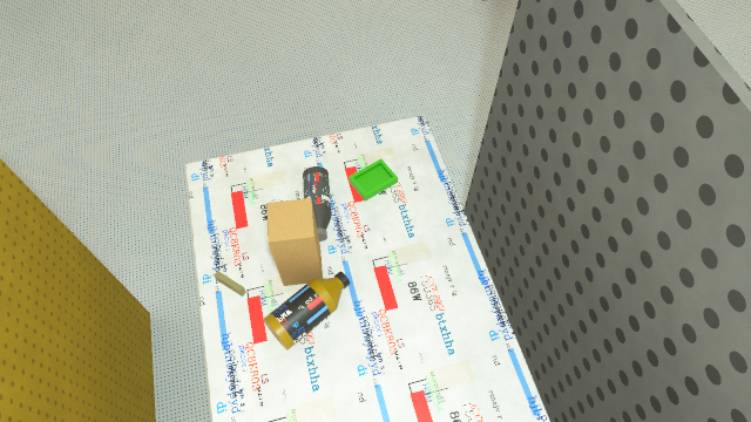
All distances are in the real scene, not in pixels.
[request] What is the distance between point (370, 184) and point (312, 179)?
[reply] Around 12.4 cm.
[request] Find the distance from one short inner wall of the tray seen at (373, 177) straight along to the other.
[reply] Around 6.8 cm.
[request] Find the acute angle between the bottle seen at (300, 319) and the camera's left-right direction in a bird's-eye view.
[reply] Around 42°.
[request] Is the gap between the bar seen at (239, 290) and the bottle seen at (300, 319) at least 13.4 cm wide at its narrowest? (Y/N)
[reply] N.
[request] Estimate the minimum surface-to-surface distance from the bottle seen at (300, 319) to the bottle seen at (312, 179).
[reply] Around 8.2 cm.
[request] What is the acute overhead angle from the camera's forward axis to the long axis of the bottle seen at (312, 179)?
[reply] Around 6°.
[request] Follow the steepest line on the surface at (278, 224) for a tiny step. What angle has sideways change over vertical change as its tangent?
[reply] Around 90°.
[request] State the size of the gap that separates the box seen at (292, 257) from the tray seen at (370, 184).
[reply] Around 13.6 cm.
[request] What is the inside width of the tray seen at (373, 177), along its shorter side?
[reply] Around 4.5 cm.
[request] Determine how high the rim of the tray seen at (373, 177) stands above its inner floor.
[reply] Around 1.1 cm.
